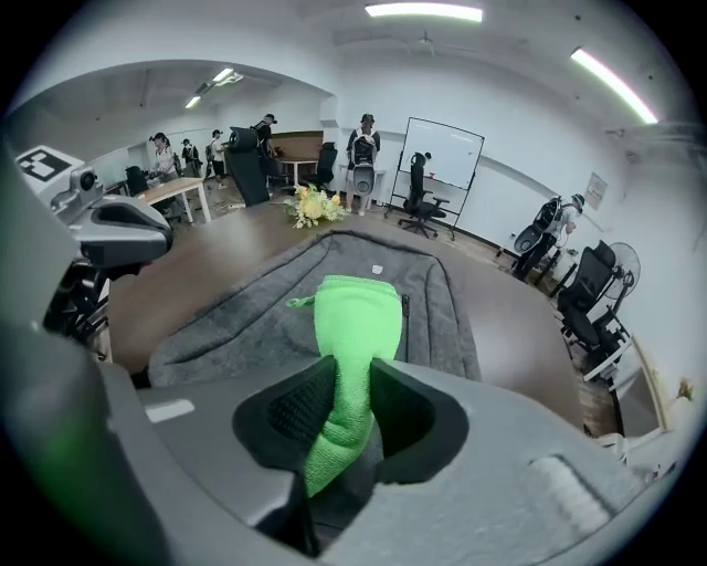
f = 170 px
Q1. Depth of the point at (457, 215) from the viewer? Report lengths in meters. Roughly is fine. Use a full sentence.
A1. The range from the camera to the point at (457, 215) is 2.45 m.

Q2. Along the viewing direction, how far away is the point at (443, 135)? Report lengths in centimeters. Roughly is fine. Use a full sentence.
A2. Relative to the camera, the point at (443, 135) sits at a depth of 188 cm.

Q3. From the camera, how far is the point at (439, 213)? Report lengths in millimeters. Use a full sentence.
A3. The point at (439, 213) appears at a camera distance of 2078 mm.

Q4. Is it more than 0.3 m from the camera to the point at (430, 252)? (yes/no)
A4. Yes.

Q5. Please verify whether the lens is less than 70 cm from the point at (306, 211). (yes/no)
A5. Yes.

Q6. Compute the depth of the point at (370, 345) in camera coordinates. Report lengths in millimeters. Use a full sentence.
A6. From the lens, the point at (370, 345) is about 102 mm away.

